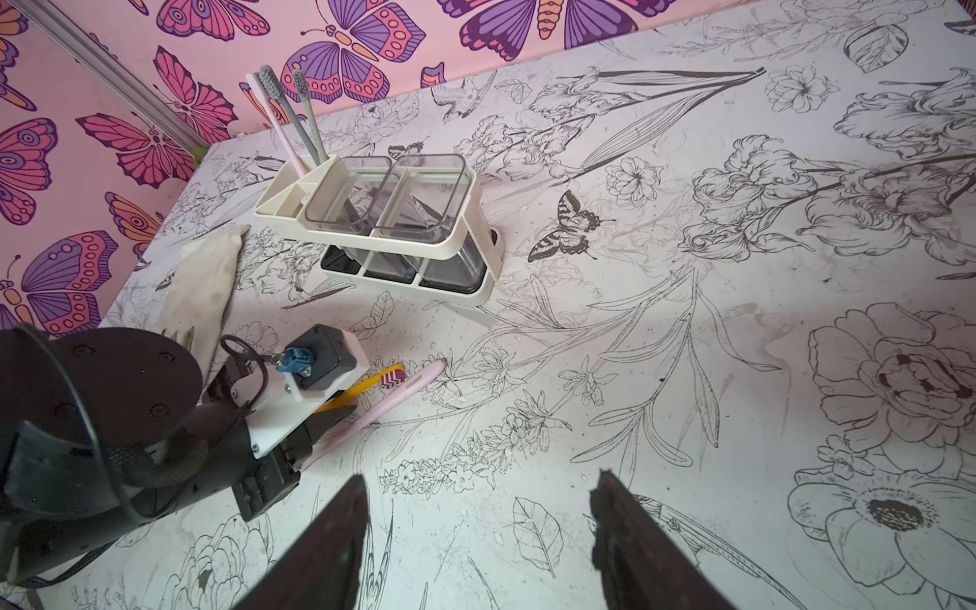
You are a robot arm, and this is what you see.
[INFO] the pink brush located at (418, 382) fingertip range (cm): 23
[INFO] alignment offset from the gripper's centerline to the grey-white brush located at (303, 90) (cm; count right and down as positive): (-16, -11)
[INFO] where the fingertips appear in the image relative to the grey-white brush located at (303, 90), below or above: below
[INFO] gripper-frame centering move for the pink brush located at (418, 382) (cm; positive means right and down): (-6, 12)
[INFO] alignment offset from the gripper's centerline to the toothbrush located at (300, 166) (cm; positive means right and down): (-20, -4)
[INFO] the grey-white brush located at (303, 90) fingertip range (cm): 35
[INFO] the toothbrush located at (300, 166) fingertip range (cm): 38
